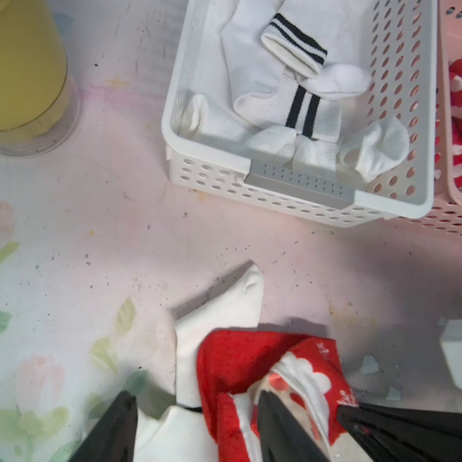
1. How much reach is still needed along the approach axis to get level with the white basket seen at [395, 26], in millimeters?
Approximately 275 mm.
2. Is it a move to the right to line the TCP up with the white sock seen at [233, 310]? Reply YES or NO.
YES.
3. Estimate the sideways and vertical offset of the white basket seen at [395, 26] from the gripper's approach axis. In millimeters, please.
Right by 205 mm, up by 159 mm.
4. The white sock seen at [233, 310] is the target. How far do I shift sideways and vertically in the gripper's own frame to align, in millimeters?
Right by 33 mm, down by 70 mm.
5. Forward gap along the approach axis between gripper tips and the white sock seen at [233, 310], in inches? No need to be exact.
Approximately 5 in.
